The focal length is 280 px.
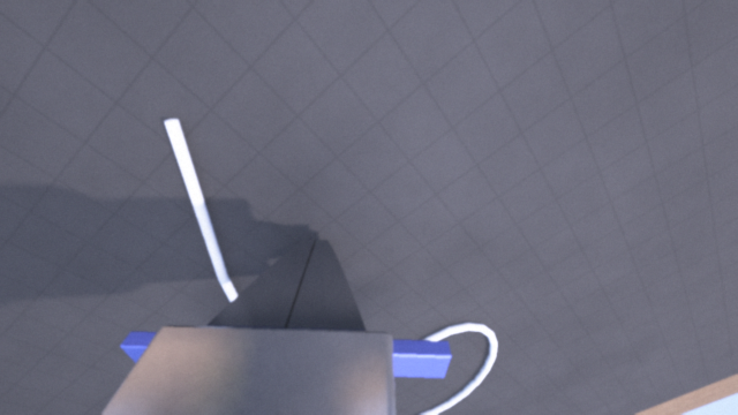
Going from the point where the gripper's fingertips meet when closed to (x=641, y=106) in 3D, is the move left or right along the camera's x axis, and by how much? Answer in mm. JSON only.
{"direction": "right", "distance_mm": 153}

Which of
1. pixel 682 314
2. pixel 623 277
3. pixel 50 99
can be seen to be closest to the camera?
pixel 50 99

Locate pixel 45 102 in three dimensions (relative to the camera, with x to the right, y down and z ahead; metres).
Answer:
(-0.121, -0.040, 0.106)

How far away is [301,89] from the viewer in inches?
4.44

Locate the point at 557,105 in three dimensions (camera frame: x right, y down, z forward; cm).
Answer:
(8.4, -4.6, 12.7)

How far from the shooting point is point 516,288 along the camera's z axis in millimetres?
188

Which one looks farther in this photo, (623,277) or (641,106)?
(623,277)

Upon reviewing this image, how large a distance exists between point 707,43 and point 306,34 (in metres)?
0.167

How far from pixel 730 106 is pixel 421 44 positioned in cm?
15.6

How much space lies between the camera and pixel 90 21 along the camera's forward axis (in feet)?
0.313

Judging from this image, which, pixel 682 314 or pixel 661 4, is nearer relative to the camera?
pixel 661 4

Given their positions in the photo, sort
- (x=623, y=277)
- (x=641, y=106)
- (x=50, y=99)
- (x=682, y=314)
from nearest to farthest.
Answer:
(x=50, y=99) → (x=641, y=106) → (x=623, y=277) → (x=682, y=314)

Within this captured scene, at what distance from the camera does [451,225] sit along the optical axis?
0.155 m

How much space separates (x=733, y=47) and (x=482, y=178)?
0.115 metres

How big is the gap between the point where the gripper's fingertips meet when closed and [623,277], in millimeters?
207

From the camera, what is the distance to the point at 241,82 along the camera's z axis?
10.9 centimetres

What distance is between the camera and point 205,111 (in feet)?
0.372

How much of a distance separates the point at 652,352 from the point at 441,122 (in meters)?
0.299

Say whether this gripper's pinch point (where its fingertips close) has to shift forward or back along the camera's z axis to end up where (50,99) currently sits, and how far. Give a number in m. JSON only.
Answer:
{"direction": "back", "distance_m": 0.042}

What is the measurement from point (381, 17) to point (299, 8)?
0.029 m

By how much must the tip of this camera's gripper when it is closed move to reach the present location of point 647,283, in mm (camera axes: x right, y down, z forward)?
(222, 32, 50)

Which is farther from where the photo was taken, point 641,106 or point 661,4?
point 641,106

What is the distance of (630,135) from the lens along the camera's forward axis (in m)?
0.138

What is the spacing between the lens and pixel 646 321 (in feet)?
0.732

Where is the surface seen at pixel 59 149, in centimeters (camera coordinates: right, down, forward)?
(-12.6, -2.4, 11.5)

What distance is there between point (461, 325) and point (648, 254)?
0.128m

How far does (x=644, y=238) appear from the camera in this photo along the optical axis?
175mm
